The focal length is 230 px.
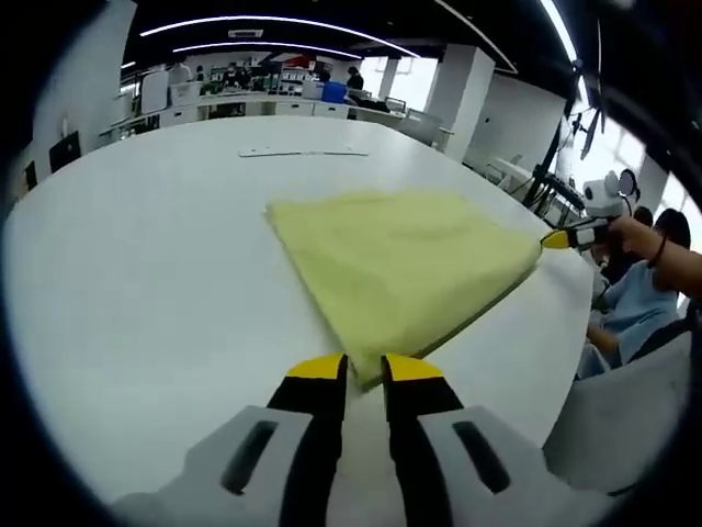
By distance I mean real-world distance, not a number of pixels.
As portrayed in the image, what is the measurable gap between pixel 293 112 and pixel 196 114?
0.961 meters

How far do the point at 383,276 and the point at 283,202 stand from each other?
157mm

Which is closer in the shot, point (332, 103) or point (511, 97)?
point (332, 103)

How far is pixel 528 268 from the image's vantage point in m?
0.262

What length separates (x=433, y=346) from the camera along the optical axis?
0.512ft

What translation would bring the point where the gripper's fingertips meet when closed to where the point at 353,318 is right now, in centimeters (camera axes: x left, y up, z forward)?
(0.2, 1.1, 2.4)

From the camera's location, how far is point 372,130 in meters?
0.841

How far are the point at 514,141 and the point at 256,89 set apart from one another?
5.971 m

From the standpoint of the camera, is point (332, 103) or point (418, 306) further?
point (332, 103)

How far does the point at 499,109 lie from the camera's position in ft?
11.723

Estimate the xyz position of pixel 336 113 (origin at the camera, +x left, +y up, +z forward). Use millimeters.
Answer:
(269, 1533, 2115)

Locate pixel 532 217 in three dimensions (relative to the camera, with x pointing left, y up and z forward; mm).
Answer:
(-484, 113, 518)

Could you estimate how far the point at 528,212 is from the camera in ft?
1.779

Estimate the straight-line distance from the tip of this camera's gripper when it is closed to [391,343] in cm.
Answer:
2.5

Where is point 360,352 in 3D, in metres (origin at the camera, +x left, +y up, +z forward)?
(0.001, -0.056, 0.128)

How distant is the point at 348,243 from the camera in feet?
0.722

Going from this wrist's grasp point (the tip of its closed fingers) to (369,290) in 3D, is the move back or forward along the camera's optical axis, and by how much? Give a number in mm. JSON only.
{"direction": "forward", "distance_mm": 44}

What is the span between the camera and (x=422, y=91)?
4.552m

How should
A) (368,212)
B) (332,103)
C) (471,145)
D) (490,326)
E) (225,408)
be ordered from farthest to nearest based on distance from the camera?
1. (471,145)
2. (332,103)
3. (368,212)
4. (490,326)
5. (225,408)

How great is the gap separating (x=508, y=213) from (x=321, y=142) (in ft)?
1.593

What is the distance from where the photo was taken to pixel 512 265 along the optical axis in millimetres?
241

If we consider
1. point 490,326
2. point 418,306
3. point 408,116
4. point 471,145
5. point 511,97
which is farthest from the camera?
point 471,145

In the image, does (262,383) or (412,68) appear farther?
(412,68)

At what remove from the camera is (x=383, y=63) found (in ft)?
16.083

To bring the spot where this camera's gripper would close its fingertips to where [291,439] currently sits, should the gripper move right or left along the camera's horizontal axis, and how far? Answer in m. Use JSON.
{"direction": "left", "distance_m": 0.018}

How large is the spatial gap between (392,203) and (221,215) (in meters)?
0.220

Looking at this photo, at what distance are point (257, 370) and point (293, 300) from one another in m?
0.061
